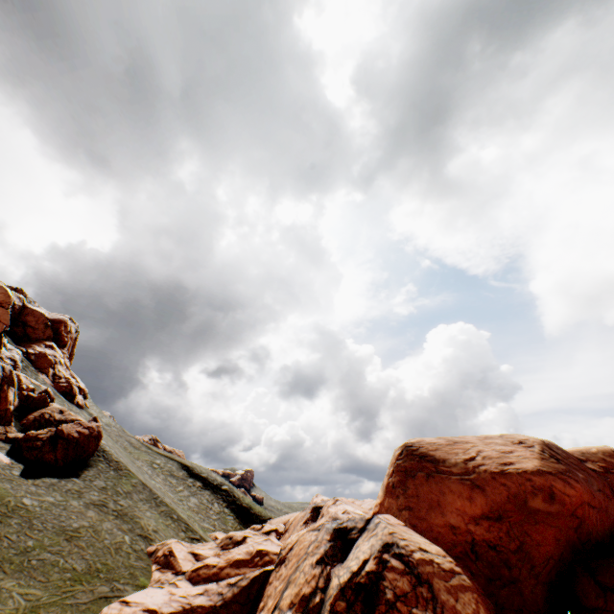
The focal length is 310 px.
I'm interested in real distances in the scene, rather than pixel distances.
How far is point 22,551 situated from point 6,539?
49.1 inches

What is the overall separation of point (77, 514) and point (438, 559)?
26383 millimetres

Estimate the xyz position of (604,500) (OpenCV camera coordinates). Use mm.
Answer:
(17390, 11285, 17922)

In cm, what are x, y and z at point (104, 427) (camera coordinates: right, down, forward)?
(-3474, 2061, 5256)

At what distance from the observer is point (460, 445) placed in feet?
64.1

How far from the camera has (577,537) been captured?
613 inches

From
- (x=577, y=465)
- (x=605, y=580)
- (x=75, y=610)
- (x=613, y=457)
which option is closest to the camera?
(x=605, y=580)

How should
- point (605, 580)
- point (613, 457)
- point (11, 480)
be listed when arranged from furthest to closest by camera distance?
point (11, 480), point (613, 457), point (605, 580)

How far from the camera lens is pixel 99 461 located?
3266cm

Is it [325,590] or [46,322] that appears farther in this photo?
[46,322]

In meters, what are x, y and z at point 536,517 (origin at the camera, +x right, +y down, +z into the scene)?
(11.57, 10.60, 15.45)

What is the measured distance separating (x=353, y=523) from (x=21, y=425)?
115ft

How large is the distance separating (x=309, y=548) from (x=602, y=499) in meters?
17.1

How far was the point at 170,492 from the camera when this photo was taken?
147 feet

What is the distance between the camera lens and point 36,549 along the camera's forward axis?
1905 centimetres

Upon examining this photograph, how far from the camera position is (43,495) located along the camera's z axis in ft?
78.7

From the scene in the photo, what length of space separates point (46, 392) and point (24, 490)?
17.7 m

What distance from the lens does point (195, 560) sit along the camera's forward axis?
2309 cm

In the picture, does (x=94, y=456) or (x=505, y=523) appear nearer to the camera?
(x=505, y=523)

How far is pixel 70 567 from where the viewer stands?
19.1 m

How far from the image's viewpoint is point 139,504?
29.7m

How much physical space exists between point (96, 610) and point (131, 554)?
5567mm

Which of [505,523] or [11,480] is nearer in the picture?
[505,523]
